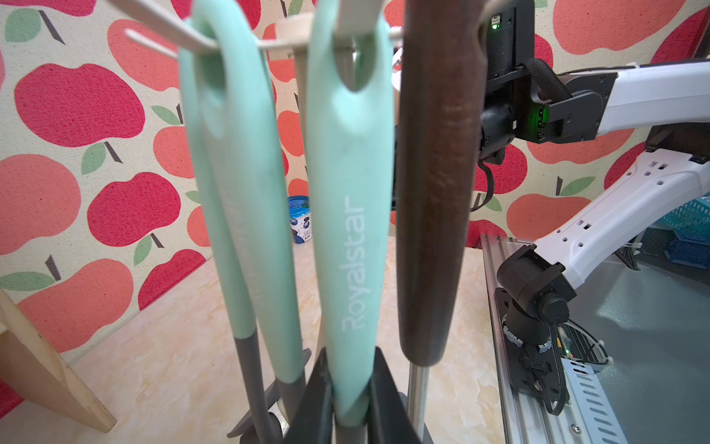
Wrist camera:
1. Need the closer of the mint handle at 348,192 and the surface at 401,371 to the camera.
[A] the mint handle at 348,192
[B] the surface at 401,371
A
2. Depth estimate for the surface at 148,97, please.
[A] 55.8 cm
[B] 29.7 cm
A
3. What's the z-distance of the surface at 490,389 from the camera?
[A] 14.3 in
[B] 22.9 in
A
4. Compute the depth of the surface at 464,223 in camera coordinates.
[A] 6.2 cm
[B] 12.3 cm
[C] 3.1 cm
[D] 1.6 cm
A
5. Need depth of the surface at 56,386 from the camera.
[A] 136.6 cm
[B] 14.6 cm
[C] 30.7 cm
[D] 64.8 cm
C
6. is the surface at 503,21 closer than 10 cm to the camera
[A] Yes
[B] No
B
